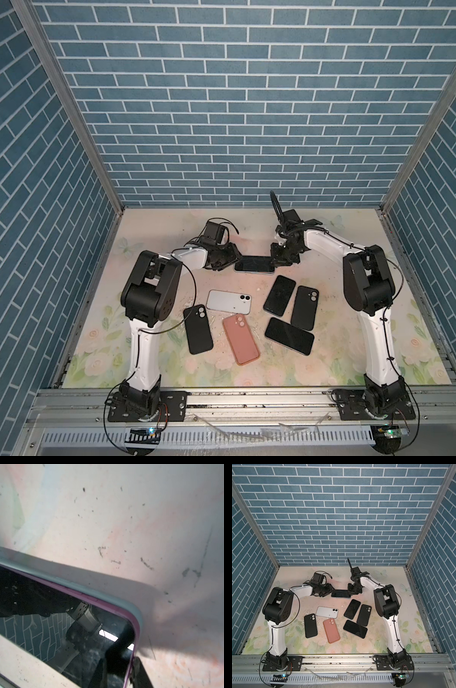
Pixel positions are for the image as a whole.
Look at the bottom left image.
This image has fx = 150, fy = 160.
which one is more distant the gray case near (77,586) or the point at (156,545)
Probably the gray case near (77,586).
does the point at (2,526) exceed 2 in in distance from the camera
yes
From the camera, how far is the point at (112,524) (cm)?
Roughly 9.2 cm from the viewpoint.
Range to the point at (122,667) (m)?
Close to 0.102 m.
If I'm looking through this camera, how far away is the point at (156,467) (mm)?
76 mm.
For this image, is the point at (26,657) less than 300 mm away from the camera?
yes
